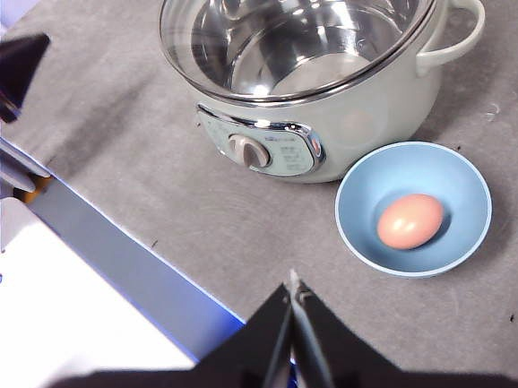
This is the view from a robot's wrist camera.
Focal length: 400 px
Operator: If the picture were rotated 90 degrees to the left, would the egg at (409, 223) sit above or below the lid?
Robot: Above
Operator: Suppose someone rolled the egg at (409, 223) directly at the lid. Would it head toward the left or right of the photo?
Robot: Left
